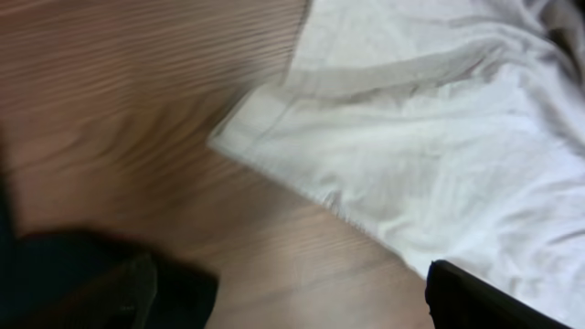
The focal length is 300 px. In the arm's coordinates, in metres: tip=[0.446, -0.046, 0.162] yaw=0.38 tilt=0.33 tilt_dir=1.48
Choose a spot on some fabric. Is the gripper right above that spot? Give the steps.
Fabric: at (417, 126)
Going straight down, the gripper lands at: (263, 172)
Gap right in the image ≈ 0.141 m
Gap up in the image ≈ 0.041 m
Image right, in the arm's axes = (cos(yaw), sin(yaw)) = (cos(0.38), sin(0.38)) = (0.929, 0.371)
Image up, in the arm's axes = (-sin(yaw), cos(yaw)) = (-0.371, 0.929)
Move = gap right · image right + gap up · image up = 0.141 · (0.929, 0.371) + 0.041 · (-0.371, 0.929) = (0.116, 0.090) m
New position = tip + move = (0.446, -0.046) + (0.116, 0.090) = (0.562, 0.044) m
Distance to move = √(0.116² + 0.090²) = 0.147 m
Lined up (within 0.02 m)? 0.147 ≥ 0.02, so no
